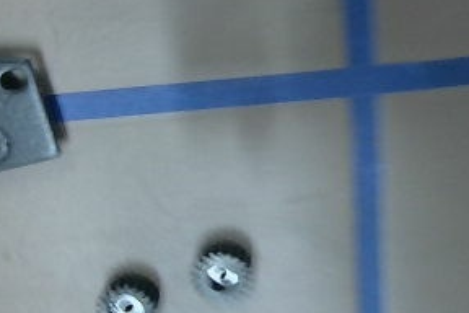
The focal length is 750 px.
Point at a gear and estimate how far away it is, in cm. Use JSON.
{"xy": [222, 266], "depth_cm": 27.1}
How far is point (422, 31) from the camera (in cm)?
24.6
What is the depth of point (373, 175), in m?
0.261
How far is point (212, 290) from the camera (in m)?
0.274
